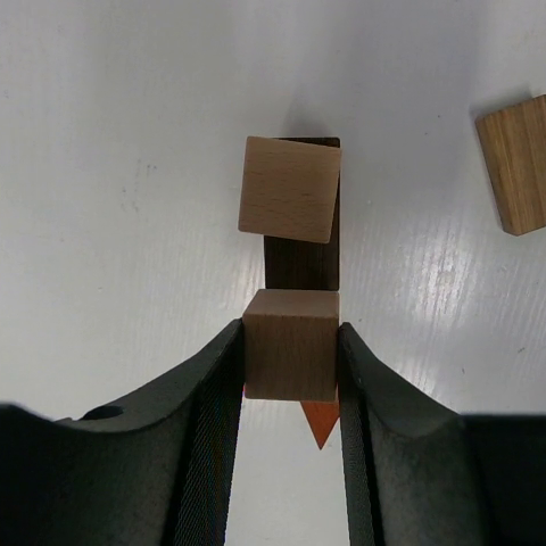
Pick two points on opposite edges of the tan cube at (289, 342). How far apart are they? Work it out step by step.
Physical size: about 3.8 cm
Edge pixels: (288, 400), (291, 290)
Size in the image = sqrt((291 - 288)^2 + (400 - 290)^2) = 110 px
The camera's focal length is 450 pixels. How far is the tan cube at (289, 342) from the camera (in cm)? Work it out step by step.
Depth = focal length * physical size / size in the image = 450 * 3.8 / 110 = 15.5 cm
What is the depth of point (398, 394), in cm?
8.6
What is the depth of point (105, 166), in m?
0.228
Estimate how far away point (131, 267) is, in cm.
24.1
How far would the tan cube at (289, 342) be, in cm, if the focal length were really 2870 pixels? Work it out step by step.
Depth = focal length * physical size / size in the image = 2870 * 3.8 / 110 = 99.1 cm
